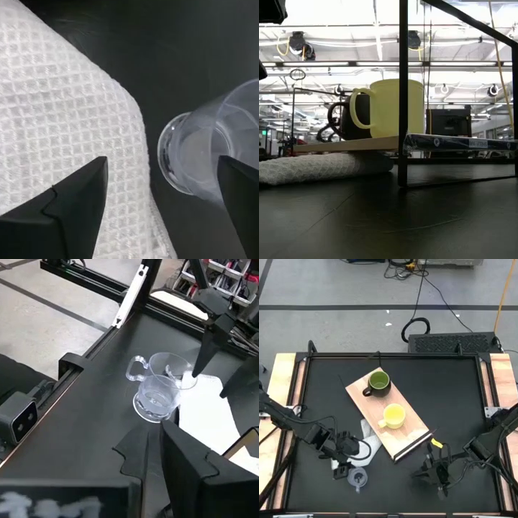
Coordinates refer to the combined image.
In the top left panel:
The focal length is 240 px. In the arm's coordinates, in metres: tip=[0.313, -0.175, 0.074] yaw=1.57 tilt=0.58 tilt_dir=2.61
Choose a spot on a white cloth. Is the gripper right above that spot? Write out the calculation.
White cloth: pixel (43, 116)
Going straight down, the gripper lands at: (132, 166)
Gap right in the picture ~ -0.057 m
Gap up in the picture ~ 0.031 m
Picture right, in the arm's axes = (cos(yaw), sin(yaw)) = (cos(1.57), sin(1.57)) = (0.001, 1.000)
Picture up, in the arm's axes = (-sin(yaw), cos(yaw)) = (-1.000, 0.001)
Move = gap right * picture right + gap up * picture up = -0.057 * (0.001, 1.000) + 0.031 * (-1.000, 0.001) = (-0.031, -0.057) m
New position = tip + move = (0.313, -0.175) + (-0.031, -0.057) = (0.282, -0.232) m
Length of the move = sqrt((-0.031)**2 + (-0.057)**2) = 0.065 m
Lined up (within 0.02 m)? 0.065 >= 0.02, so no
